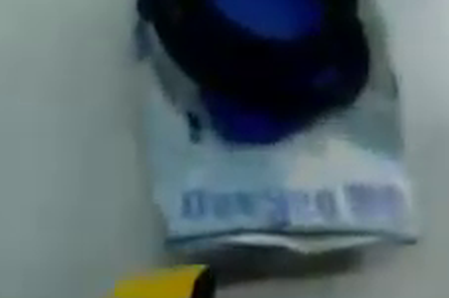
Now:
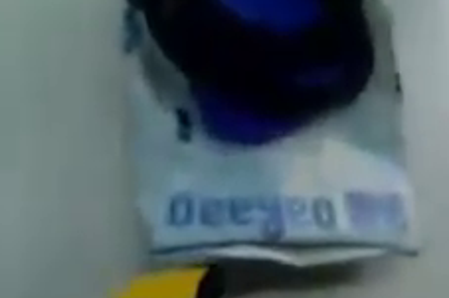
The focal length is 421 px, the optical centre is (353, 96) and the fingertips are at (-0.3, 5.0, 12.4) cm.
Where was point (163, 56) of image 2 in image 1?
[172, 63]
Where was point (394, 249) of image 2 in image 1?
[394, 237]
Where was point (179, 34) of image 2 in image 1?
[185, 43]
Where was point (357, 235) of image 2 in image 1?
[358, 224]
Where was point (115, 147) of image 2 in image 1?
[128, 148]
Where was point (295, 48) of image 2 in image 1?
[296, 53]
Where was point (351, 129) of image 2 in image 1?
[351, 127]
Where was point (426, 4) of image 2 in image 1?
[420, 6]
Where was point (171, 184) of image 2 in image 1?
[183, 181]
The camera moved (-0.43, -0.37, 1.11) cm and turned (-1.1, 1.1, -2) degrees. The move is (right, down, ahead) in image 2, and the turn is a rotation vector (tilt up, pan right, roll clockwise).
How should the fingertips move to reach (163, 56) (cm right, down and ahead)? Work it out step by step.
In image 1: (172, 63)
Lens distortion: too large to triangulate
Estimated depth ≈ 15.5 cm
Right of the camera ≈ -7.6 cm
Down from the camera ≈ -1.6 cm
From the fingertips = (right, down, depth) - fingertips = (-7.6, -1.6, 15.5) - (-0.3, 5.0, 12.4) = (-7.3, -6.6, 3.1) cm
Between the fingers? no
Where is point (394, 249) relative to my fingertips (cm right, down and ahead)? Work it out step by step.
In image 1: (394, 237)
Lens distortion: too large to triangulate
Estimated depth ≈ 14.8 cm
Right of the camera ≈ 1.5 cm
Down from the camera ≈ 5.7 cm
From the fingertips = (right, down, depth) - fingertips = (1.5, 5.7, 14.8) - (-0.3, 5.0, 12.4) = (1.8, 0.7, 2.4) cm
Between the fingers? no
